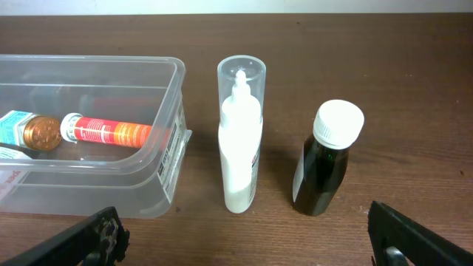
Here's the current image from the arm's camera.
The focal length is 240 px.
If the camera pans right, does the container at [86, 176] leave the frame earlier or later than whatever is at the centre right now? earlier
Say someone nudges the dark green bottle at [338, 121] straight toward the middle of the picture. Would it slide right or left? left
